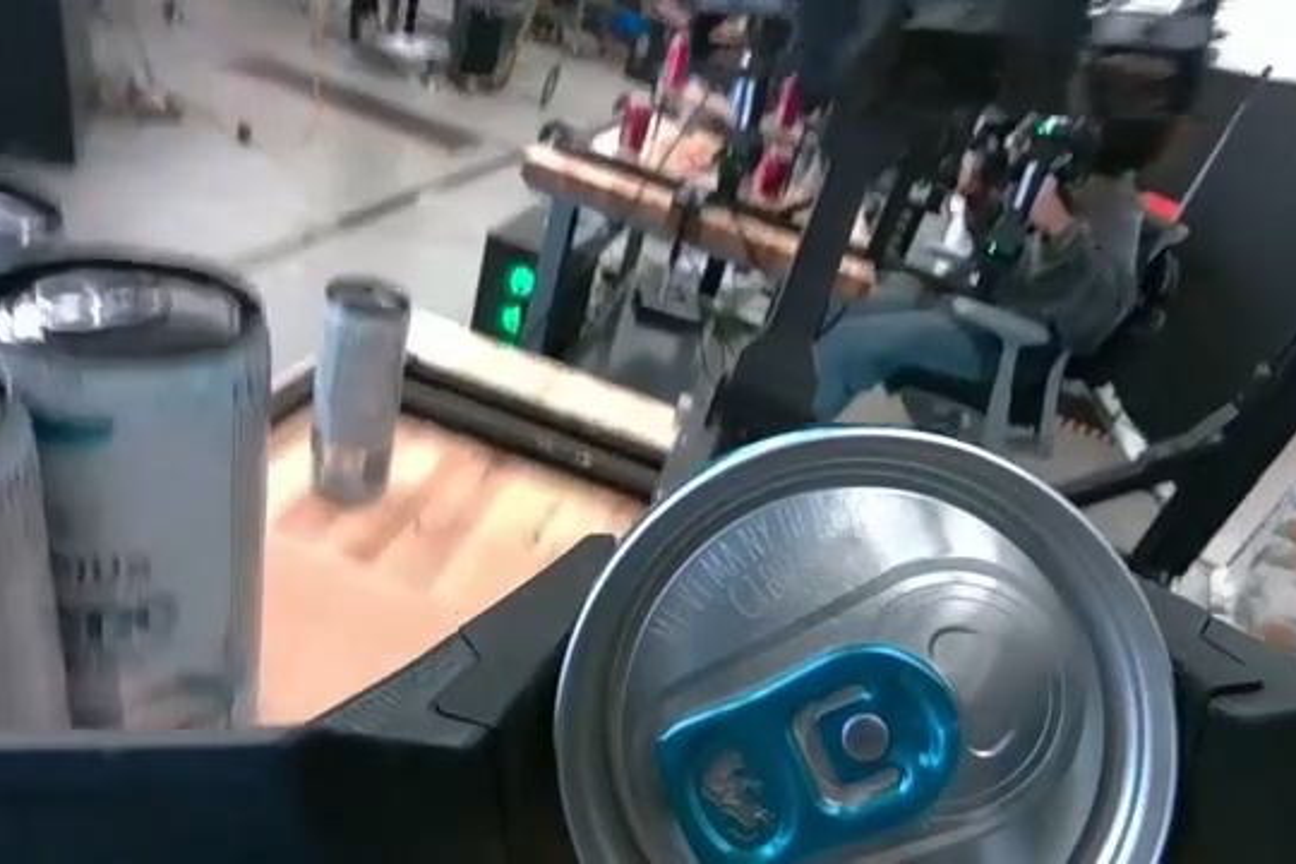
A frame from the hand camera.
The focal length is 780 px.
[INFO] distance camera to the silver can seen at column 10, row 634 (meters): 0.149
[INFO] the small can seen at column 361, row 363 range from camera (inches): 20.8
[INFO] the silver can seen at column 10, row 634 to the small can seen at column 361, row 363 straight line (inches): 15.9
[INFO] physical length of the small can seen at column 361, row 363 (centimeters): 16.9
